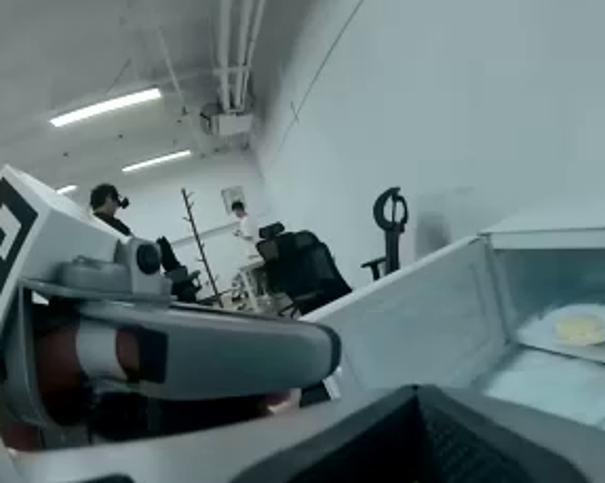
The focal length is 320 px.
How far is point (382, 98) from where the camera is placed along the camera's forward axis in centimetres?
153.4

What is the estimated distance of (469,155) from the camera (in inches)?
41.31

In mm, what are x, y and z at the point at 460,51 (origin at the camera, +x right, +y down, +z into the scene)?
(519, -689, 923)

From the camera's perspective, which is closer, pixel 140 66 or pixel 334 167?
pixel 334 167

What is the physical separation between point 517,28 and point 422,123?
0.622 meters

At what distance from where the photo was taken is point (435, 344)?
0.480 metres

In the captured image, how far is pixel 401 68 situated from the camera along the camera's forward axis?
4.264 feet

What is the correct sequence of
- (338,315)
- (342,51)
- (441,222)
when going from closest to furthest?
(338,315)
(441,222)
(342,51)

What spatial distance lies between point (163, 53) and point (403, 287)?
12.761 ft

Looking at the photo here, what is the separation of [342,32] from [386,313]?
1877 millimetres

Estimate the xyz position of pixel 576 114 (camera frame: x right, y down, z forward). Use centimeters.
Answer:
(68.9, -34.1, 58.2)

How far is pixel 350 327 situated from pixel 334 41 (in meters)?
1.993

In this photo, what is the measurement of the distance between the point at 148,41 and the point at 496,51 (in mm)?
3413

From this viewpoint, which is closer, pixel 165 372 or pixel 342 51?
pixel 165 372

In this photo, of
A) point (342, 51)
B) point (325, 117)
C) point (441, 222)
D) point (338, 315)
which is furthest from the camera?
point (325, 117)

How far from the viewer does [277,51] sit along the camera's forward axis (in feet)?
9.858

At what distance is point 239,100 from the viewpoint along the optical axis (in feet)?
14.096

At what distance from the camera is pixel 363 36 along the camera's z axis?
1.530 meters

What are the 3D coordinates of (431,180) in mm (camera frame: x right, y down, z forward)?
(570, -281, 1344)

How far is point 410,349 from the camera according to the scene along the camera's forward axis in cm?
46.6

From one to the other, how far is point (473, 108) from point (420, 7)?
1.689ft

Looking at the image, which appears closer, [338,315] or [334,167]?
[338,315]

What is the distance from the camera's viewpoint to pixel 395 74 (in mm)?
1363
